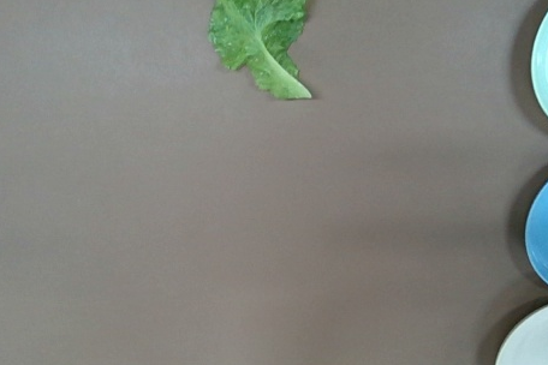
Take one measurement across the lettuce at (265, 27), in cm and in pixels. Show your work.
Actual size ≈ 11.4 cm
Edge pixels: (208, 29), (303, 27)
Size in pixels = sqrt((303 - 208)^2 + (29 - 27)^2) = 95 px
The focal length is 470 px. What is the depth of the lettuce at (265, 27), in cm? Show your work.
Depth = focal length * actual size / size in pixels = 470 * 11.4 / 95 = 56.4 cm
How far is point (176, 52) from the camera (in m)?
0.567
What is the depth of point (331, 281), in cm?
64.8
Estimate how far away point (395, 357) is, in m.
0.681
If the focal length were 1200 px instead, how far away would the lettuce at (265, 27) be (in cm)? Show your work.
Depth = focal length * actual size / size in pixels = 1200 * 11.4 / 95 = 144.0 cm
